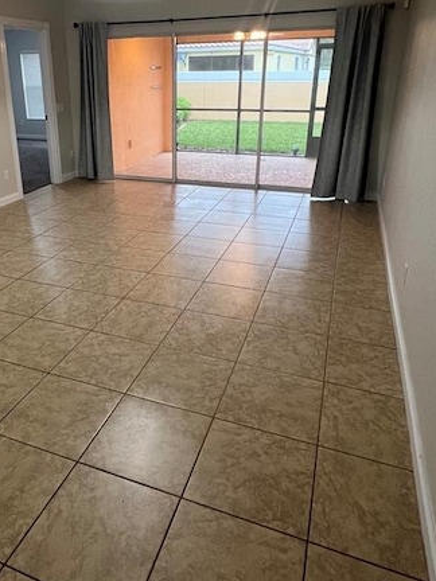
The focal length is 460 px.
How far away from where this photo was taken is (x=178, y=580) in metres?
1.58

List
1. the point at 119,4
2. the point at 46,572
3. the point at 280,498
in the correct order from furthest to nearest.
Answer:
the point at 119,4, the point at 280,498, the point at 46,572

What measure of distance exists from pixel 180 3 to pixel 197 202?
2479 millimetres

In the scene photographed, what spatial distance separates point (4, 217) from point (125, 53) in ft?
13.8

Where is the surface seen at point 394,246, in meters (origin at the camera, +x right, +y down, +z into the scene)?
(1.27, -0.36, 3.61)

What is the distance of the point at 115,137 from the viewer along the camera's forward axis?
7142 millimetres

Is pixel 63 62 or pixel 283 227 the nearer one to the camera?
pixel 283 227

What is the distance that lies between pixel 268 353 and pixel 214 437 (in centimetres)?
73

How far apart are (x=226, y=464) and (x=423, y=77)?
283 cm

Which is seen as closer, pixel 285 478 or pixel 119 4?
pixel 285 478

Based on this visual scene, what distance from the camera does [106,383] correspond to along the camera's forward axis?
2375 mm

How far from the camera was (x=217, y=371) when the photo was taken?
8.34ft

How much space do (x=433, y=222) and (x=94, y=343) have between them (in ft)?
6.22

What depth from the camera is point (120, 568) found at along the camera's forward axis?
159 centimetres

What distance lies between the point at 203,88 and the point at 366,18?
138 inches

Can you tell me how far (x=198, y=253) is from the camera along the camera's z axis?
13.1 feet

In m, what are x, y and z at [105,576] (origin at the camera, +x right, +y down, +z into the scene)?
(-0.38, 0.92, 1.56)

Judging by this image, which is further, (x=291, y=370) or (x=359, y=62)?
(x=359, y=62)

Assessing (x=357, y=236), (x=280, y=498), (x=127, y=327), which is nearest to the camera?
(x=280, y=498)

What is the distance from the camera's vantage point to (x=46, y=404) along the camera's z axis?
7.23ft

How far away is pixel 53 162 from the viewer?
611cm

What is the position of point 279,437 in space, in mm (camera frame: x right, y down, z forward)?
(243, 629, 2167)

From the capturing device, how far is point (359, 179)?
18.4 ft
